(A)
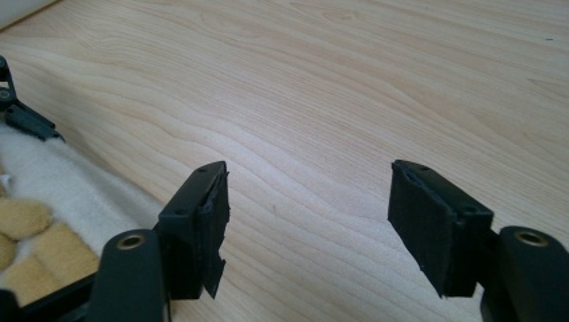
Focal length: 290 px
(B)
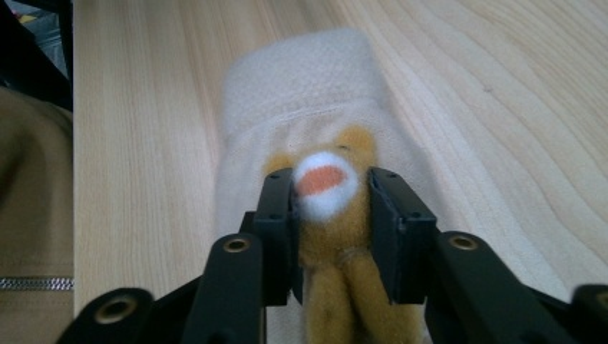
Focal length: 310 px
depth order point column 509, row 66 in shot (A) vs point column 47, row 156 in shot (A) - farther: point column 509, row 66 in shot (A)
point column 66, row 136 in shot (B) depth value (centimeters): 23.9
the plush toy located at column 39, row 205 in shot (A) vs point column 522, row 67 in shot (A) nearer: plush toy located at column 39, row 205 in shot (A)
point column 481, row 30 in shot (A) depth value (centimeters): 25.7
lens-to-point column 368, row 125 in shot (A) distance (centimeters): 20.8
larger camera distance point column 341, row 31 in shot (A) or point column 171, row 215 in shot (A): point column 341, row 31 in shot (A)
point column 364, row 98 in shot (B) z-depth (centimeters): 11.5
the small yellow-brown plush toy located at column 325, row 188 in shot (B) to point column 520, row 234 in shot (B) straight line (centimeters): 10.2
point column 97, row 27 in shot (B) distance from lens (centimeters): 22.4
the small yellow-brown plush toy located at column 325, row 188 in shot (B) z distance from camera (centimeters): 8.4
